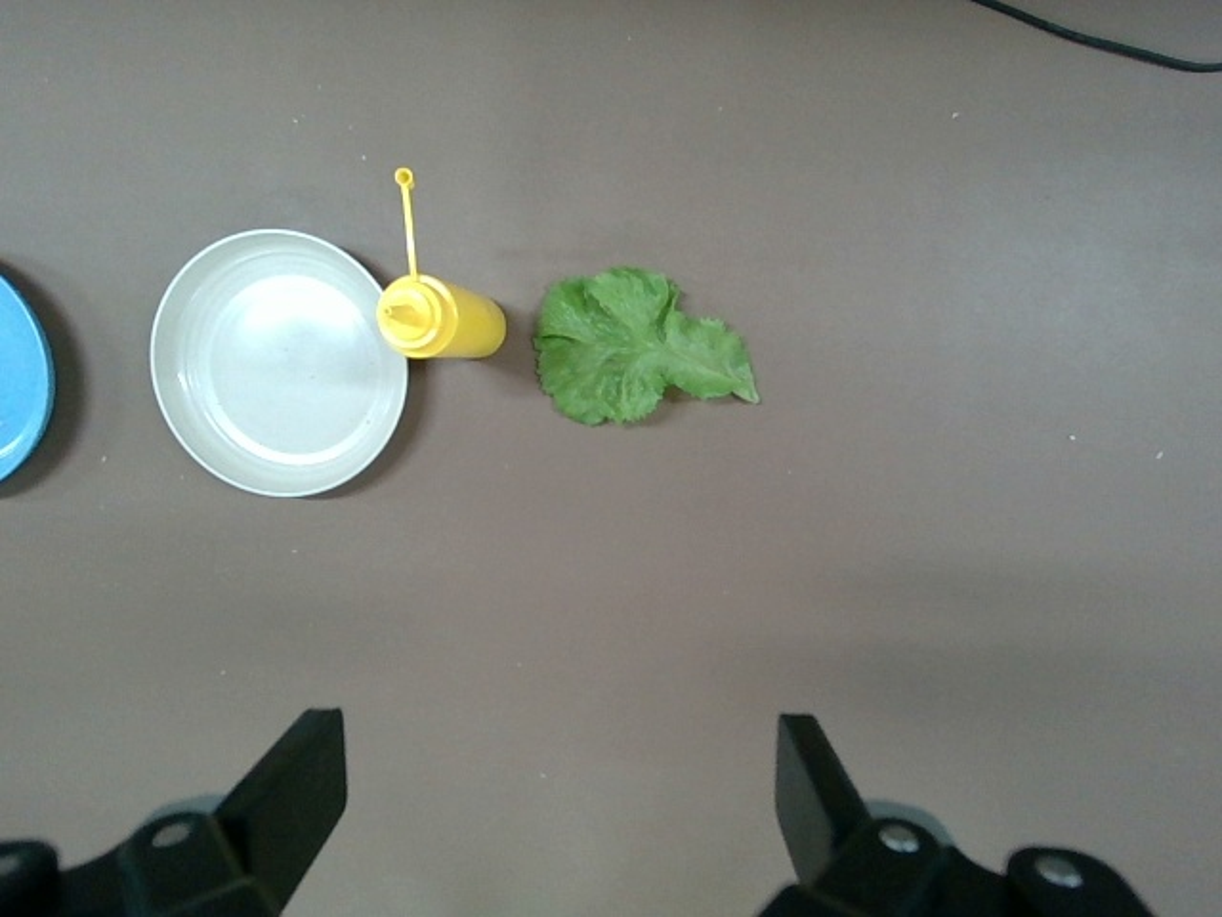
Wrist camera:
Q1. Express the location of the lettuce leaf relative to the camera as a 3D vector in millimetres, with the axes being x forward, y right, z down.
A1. (546, 1, -88)

